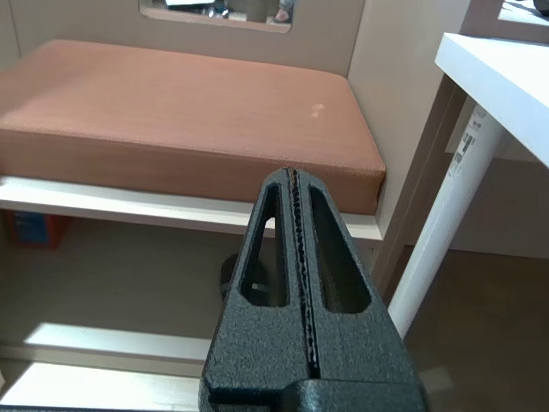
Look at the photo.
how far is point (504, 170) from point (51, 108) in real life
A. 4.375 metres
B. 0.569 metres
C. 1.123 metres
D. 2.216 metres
C.
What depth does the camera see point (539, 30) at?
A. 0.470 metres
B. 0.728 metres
A.
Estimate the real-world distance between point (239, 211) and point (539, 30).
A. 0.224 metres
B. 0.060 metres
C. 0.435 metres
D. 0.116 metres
C.
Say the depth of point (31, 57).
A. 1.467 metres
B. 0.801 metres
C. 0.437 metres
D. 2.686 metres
B.
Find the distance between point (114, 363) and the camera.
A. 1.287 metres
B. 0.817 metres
B.
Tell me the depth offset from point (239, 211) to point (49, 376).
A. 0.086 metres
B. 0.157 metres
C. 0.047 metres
B.
